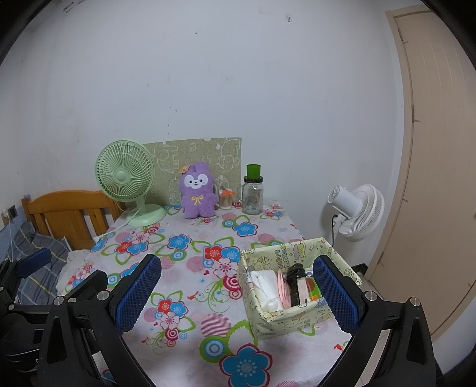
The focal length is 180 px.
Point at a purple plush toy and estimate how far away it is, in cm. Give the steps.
Location: (195, 184)
Edge pixels: (180, 192), (212, 188)
Apparent span = sqrt((212 - 180)^2 + (192 - 188)^2) = 32 px
Actual span ≈ 12.6 cm
Depth = focal length * actual span / apparent span = 180 * 12.6 / 32 = 70.9 cm
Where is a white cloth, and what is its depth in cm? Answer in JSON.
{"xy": [265, 280], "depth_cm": 28.1}
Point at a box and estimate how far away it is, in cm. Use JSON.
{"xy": [278, 257], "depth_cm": 36.7}
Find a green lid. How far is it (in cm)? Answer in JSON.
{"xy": [253, 170], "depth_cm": 65.0}
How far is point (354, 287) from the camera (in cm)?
7.0
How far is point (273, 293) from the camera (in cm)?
26.8
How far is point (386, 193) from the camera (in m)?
0.927
